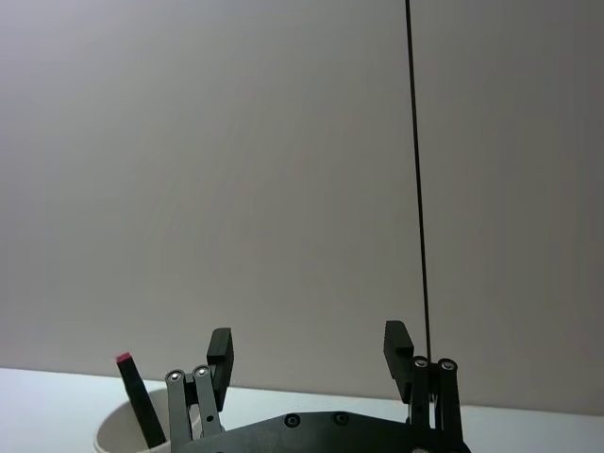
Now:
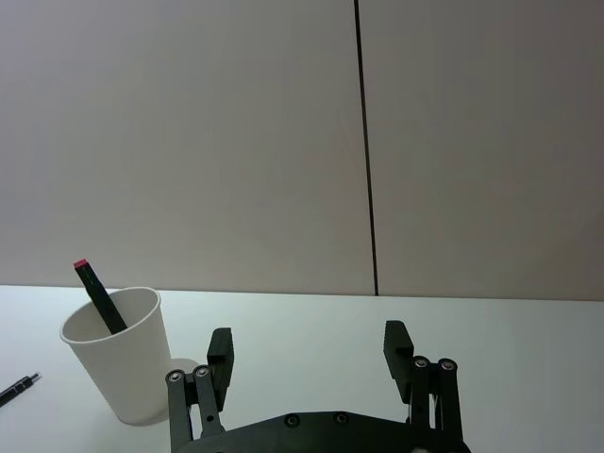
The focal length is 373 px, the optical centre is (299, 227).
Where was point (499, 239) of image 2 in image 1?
[577, 346]
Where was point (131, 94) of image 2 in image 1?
[187, 183]
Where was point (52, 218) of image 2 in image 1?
[88, 300]
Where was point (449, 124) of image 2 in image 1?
[514, 221]
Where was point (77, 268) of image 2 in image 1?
[120, 362]
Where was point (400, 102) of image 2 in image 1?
[461, 198]
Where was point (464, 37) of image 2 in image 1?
[527, 139]
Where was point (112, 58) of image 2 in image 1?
[173, 150]
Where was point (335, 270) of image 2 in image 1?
[387, 372]
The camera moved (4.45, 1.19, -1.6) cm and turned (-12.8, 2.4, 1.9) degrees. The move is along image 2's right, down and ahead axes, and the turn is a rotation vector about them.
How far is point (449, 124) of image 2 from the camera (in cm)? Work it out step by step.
Same point in image 1: (514, 221)
Lens distortion: small
With the camera's turn undone = (514, 221) rotated by (12.8, -2.4, -1.9) degrees = (498, 130)
Parallax in x = 498 - 449 = 49 px
Pixels from centre = 498 - 299 = 199 px
Depth = (focal length * move right - pixels from centre * move ahead) / parallax = (373 * 4.45 - 199 * (-1.6)) / 49 = (1659.85 - (-318.4)) / 49 = 1978.25 / 49 = 40.4 cm
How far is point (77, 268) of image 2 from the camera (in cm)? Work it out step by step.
Same point in image 1: (120, 362)
Lens distortion: small
With the camera's turn undone = (120, 362) rotated by (12.8, -2.4, -1.9) degrees = (114, 281)
Parallax in x = 114 - 77 = 37 px
Pixels from centre = 114 - 299 = -185 px
Depth = (focal length * move right - pixels from centre * move ahead) / parallax = (373 * 4.45 - (-185) * (-1.6)) / 37 = (1659.85 - 296) / 37 = 1363.85 / 37 = 36.9 cm
